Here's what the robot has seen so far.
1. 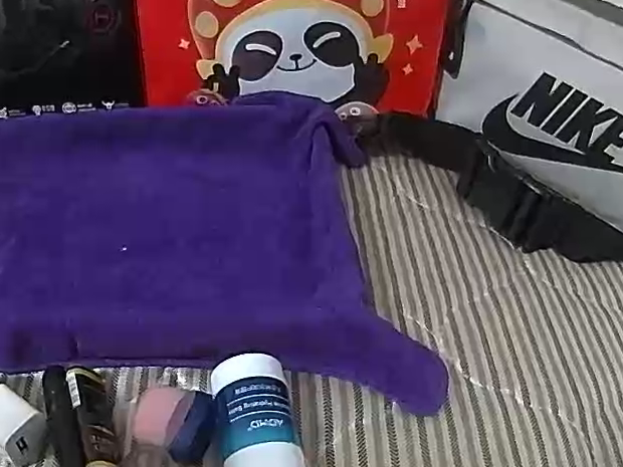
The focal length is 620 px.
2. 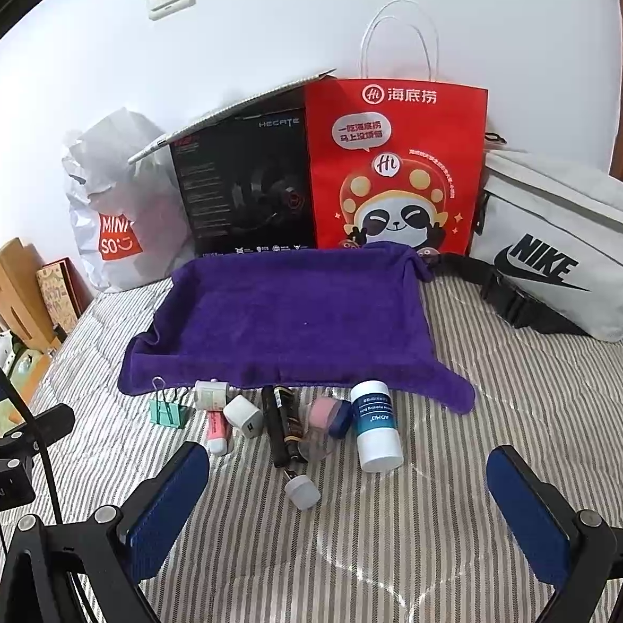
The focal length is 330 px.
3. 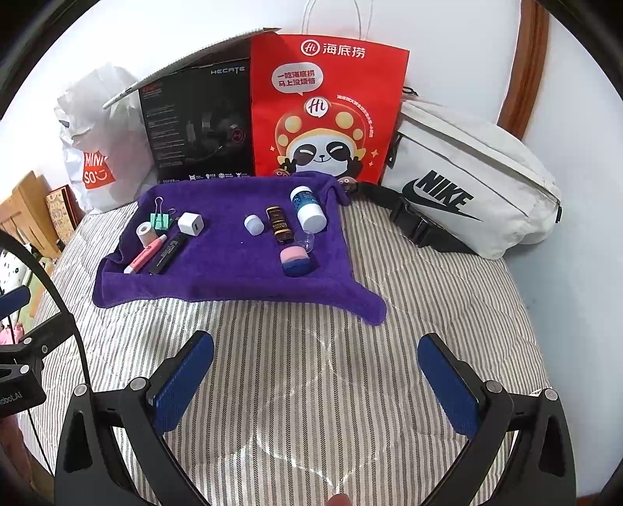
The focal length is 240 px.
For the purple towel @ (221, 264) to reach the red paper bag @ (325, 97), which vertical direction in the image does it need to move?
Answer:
Up.
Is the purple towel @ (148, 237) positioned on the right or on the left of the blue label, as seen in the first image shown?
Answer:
Left.
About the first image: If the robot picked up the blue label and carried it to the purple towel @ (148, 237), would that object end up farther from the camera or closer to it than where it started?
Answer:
Farther.
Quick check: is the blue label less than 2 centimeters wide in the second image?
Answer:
No.
